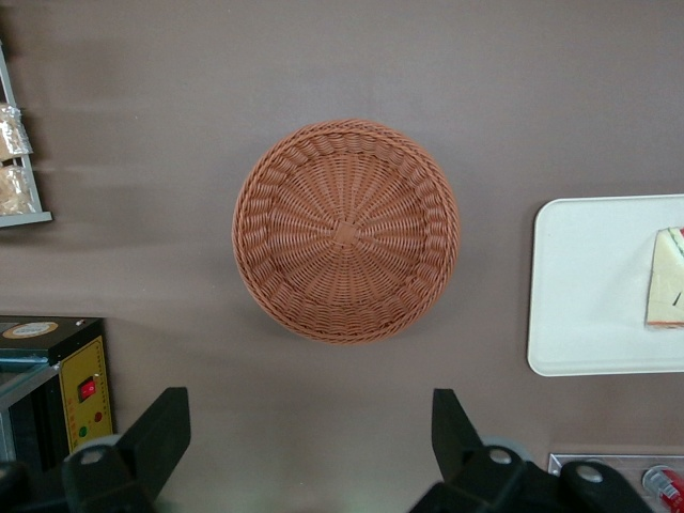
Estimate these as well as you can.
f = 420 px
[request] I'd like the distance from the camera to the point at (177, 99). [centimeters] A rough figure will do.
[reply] I'd estimate 56 cm.
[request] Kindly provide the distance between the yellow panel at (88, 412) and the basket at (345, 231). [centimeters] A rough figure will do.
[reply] Around 44 cm, point to point.
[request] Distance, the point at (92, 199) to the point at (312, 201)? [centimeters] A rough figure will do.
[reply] ~32 cm
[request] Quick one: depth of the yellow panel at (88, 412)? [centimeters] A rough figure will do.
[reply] The camera is 58 cm from the yellow panel at (88, 412).
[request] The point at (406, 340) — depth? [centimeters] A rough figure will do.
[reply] Estimated at 62 cm.
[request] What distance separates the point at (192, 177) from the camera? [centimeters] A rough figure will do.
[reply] That's 58 cm.
